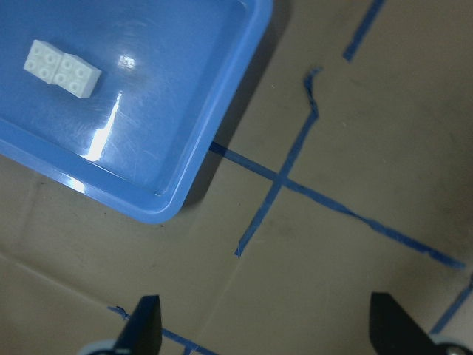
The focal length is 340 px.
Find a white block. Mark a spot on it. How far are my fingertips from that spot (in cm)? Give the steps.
Where the fingertips would meet: at (263, 301), depth ≈ 16.0 cm
White block: at (43, 59), depth ≈ 34.1 cm
Forward = object depth − fingertip depth = 34.1 − 16.0 = 18.1 cm
Right of the fingertips ≈ -20.6 cm
Down from the fingertips ≈ -17.5 cm
Distance = √(forward² + right² + down²) = √(18.1² + (-20.6)² + (-17.5)²) = 32.5 cm
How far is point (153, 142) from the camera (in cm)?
36.8
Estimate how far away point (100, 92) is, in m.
0.36
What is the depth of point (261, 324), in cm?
40.6
